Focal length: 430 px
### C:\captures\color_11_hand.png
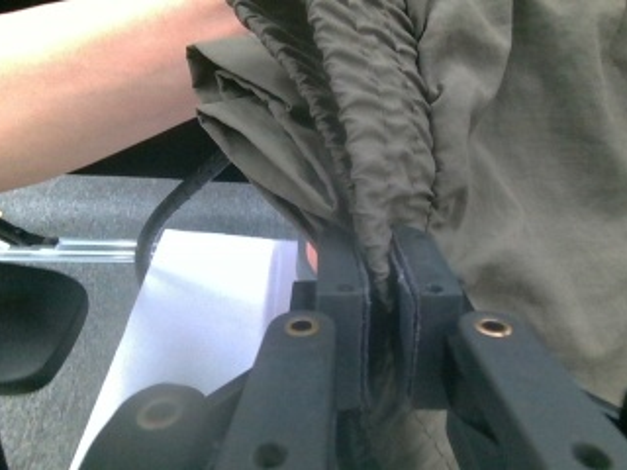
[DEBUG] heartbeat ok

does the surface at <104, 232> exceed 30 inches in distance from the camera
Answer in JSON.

{"estimate": true}

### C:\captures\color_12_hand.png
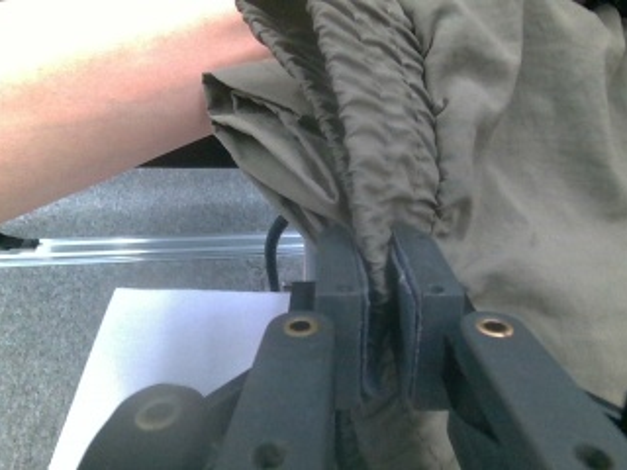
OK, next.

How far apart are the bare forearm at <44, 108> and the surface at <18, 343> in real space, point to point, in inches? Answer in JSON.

{"estimate_in": 41.0}

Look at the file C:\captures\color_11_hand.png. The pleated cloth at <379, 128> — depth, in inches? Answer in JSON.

{"estimate_in": 4.1}

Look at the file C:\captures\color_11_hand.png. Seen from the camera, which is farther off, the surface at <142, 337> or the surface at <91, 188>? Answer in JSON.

{"estimate": "surface at <91, 188>"}

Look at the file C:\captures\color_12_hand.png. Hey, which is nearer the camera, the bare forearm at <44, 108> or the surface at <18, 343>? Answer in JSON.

{"estimate": "bare forearm at <44, 108>"}

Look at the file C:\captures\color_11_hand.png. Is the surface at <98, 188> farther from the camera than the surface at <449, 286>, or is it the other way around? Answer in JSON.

{"estimate": "surface at <98, 188>"}

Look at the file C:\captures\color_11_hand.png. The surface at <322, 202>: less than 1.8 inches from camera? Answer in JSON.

{"estimate": false}

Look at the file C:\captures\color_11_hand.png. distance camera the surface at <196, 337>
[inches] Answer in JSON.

{"estimate_in": 12.0}

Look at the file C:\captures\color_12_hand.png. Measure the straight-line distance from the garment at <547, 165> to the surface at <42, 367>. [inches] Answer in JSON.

{"estimate_in": 42.7}

